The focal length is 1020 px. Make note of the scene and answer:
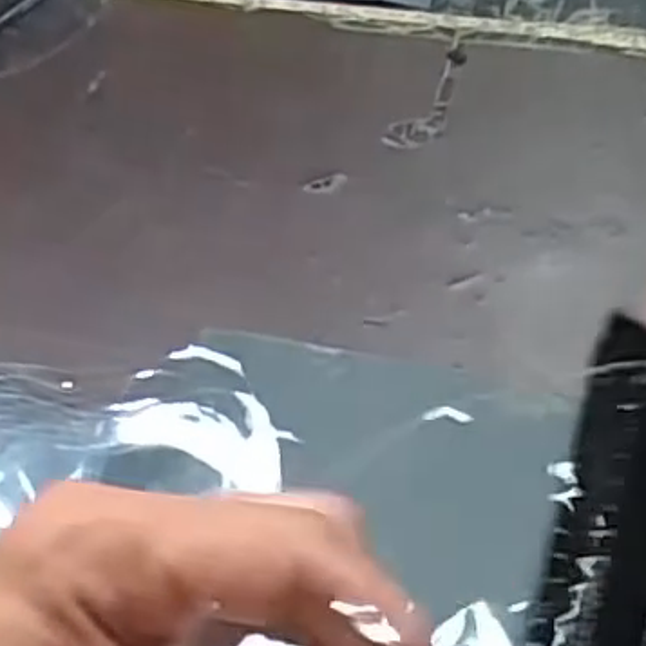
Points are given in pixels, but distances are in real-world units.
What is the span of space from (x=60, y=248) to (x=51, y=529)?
631 millimetres

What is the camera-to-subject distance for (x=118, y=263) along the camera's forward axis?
0.78 meters

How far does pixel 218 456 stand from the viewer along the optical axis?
0.57 m

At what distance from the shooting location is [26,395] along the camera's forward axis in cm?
61.1

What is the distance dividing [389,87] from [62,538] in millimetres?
745

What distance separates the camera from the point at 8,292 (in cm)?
75.4

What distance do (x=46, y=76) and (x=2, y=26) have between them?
0.462ft

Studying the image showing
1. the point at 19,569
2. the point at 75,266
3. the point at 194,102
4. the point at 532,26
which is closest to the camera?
the point at 19,569

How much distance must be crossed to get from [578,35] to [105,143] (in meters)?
0.44

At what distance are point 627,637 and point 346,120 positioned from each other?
2.307 ft

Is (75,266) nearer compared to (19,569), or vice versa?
(19,569)

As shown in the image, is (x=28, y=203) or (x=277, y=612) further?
(x=28, y=203)

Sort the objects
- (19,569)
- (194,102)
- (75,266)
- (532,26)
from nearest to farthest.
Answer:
(19,569) → (75,266) → (194,102) → (532,26)

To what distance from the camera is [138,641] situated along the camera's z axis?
18.0cm

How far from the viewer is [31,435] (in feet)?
2.01

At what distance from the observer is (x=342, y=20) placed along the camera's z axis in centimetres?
95.7

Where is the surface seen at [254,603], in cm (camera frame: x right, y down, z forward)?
(-1.2, 5.0, 18.0)

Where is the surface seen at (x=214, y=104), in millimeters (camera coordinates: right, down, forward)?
(-91, -183, 857)

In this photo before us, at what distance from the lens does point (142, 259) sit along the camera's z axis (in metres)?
0.79

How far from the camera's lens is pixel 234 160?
2.701 ft

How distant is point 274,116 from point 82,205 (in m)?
0.17

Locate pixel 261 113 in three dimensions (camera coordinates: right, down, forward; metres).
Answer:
(-0.051, -0.174, 0.849)

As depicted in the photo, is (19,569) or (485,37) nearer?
(19,569)
